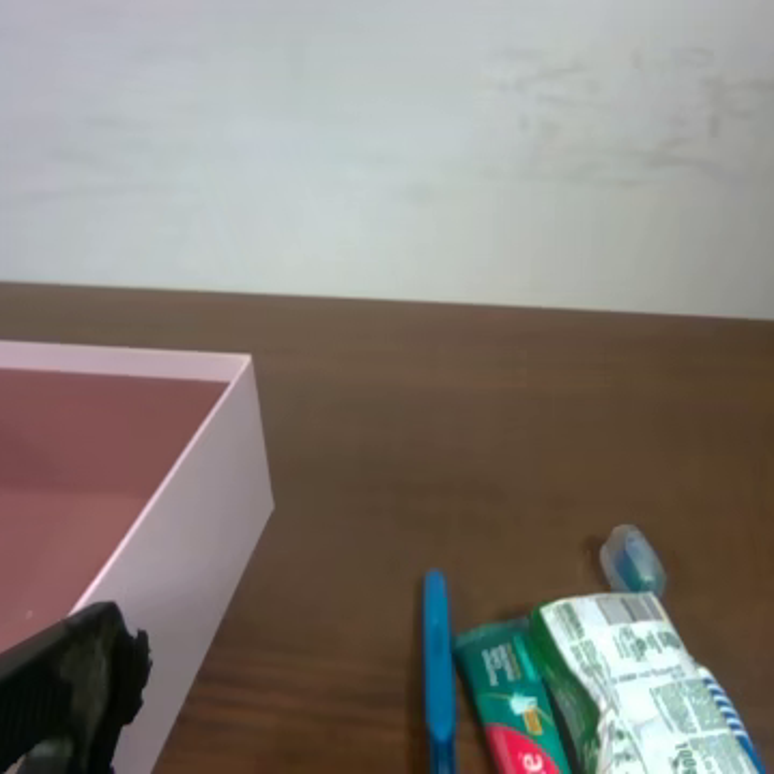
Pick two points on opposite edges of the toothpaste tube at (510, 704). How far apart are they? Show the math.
True size ~ 2.6 cm
Opposite edges: (477, 715), (544, 693)
Size in pixels = sqrt((544 - 477)**2 + (715 - 693)**2) = 71 px
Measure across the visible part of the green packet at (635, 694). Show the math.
True size ~ 5.5 cm
Opposite edges: (565, 728), (699, 665)
Size in pixels = sqrt((699 - 565)**2 + (728 - 665)**2) = 148 px
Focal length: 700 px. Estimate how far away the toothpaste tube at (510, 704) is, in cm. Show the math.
Distance = focal length * true size / size in pixels = 700 * 2.6 / 71 = 25.6 cm
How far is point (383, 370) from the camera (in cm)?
51.6
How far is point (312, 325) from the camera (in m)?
0.581
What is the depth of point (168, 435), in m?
0.354
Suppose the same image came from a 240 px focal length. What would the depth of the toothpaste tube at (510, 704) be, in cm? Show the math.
Distance = focal length * true size / size in pixels = 240 * 2.6 / 71 = 8.8 cm
